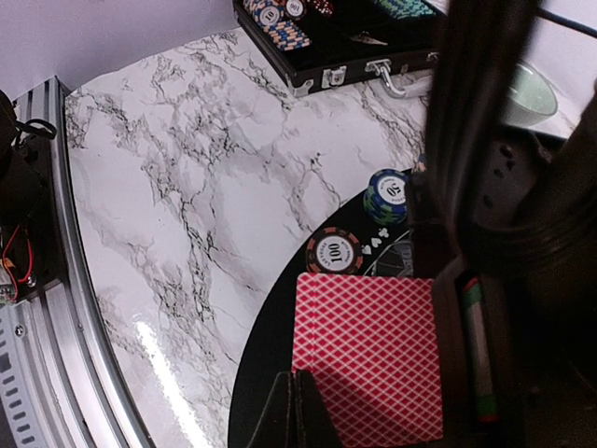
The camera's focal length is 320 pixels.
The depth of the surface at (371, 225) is 25.4 cm.
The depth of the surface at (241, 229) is 25.1 cm.
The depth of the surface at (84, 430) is 17.1 cm.
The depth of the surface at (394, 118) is 31.5 cm.
